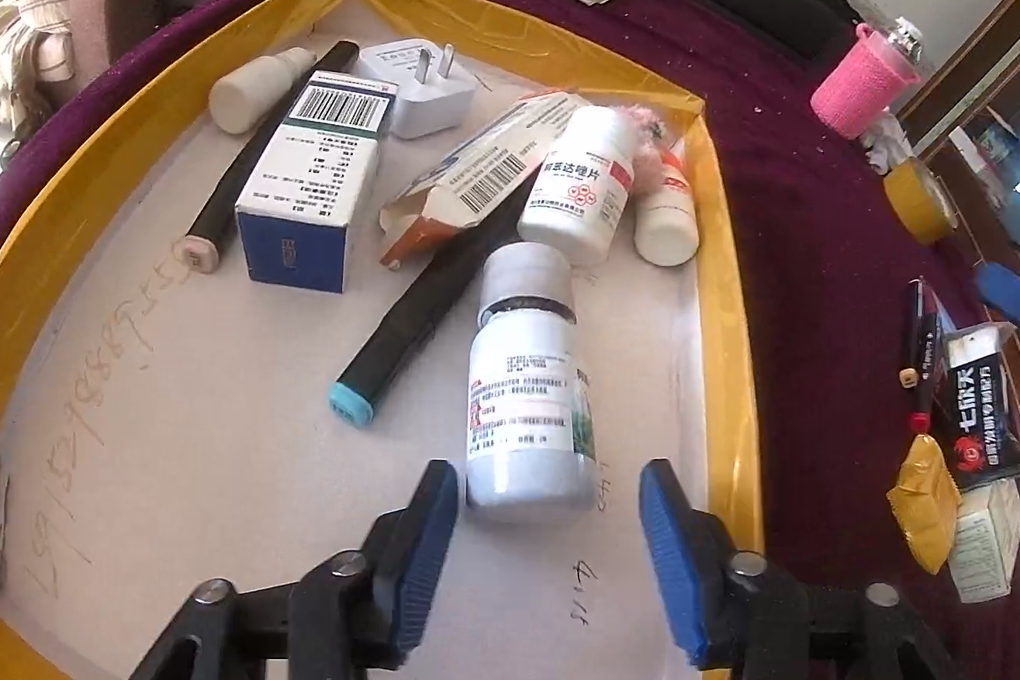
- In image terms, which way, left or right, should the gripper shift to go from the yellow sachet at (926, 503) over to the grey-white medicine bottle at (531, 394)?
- Left
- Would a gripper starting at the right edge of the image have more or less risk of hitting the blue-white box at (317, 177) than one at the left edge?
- Less
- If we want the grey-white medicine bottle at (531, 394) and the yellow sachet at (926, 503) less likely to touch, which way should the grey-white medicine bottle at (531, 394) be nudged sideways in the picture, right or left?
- Left
